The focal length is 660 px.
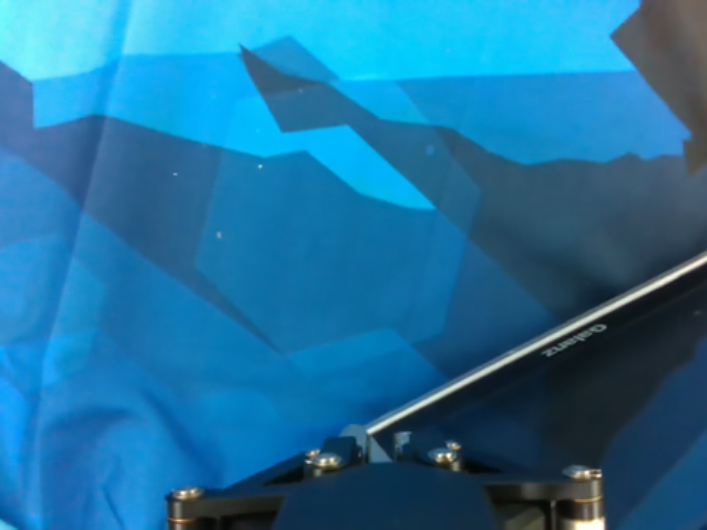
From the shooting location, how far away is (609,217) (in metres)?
0.47

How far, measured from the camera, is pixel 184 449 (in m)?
0.41

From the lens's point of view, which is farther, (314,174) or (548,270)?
(548,270)

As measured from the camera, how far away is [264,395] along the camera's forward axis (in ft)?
1.37

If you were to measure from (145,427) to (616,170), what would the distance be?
0.36 meters

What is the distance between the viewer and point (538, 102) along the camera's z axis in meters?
0.45

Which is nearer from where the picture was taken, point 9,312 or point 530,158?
point 9,312

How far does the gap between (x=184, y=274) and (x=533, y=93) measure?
0.26 m

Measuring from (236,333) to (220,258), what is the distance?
47mm

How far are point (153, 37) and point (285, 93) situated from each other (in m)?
0.08

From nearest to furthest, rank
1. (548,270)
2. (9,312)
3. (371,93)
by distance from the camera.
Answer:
(9,312) < (371,93) < (548,270)

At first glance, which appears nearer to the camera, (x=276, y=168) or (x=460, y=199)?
(x=276, y=168)

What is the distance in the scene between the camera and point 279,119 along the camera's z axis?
404mm

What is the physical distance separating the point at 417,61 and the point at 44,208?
0.23m

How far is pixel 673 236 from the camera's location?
487 mm

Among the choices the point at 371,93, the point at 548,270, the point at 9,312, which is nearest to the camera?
the point at 9,312

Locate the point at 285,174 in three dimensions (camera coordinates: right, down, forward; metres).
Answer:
(-0.041, -0.055, 0.408)

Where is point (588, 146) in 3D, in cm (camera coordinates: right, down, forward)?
(16.5, -8.3, 46.1)

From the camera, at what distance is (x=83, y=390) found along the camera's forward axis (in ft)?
1.26

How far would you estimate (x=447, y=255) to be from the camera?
44.1cm

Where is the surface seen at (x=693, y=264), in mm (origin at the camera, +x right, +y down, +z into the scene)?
(236, -1, 451)

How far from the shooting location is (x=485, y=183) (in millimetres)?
443

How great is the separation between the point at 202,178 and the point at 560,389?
0.780 feet
